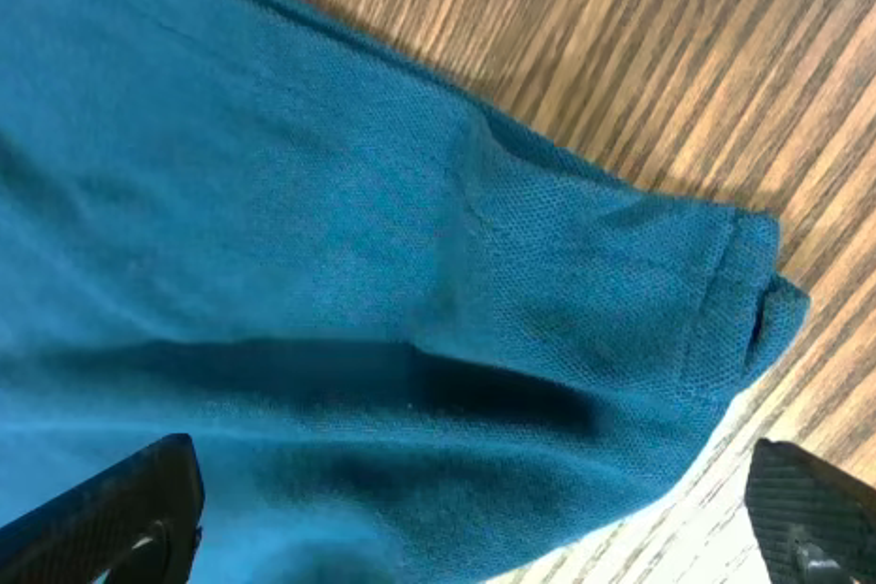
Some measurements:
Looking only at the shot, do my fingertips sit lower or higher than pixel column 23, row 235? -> lower
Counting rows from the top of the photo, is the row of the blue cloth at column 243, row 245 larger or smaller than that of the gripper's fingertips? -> smaller
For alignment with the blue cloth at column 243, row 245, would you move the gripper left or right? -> left
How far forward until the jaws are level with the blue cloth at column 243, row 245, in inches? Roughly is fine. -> ~4 inches
